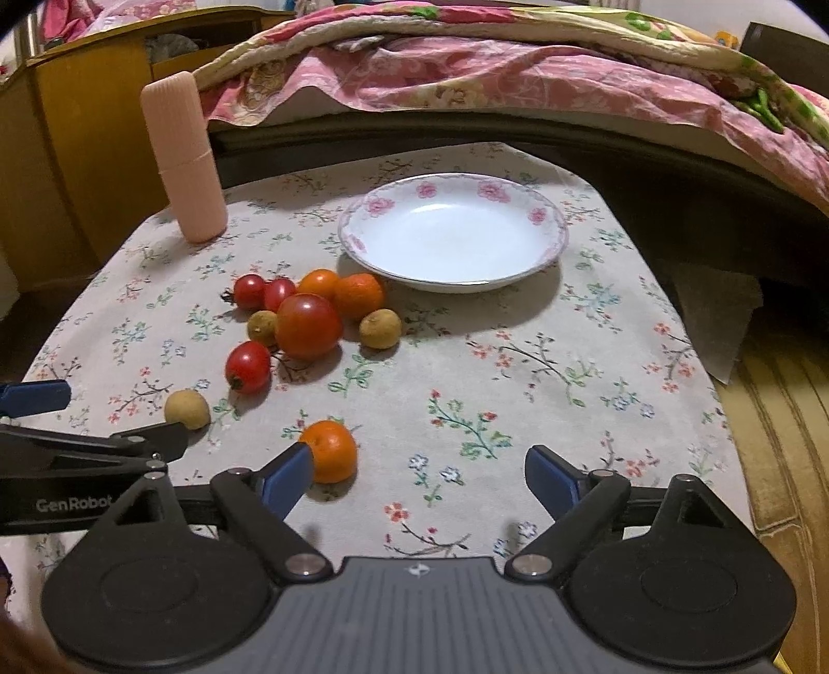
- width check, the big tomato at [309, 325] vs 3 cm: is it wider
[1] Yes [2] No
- 1
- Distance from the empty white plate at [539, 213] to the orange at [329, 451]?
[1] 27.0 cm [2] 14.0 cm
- 1
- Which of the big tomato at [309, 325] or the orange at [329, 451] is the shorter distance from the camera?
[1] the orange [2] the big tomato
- 1
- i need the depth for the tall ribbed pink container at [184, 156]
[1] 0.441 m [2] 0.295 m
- 2
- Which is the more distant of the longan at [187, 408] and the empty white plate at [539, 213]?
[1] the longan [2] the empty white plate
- 2
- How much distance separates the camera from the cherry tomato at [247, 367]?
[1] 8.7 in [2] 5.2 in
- 1
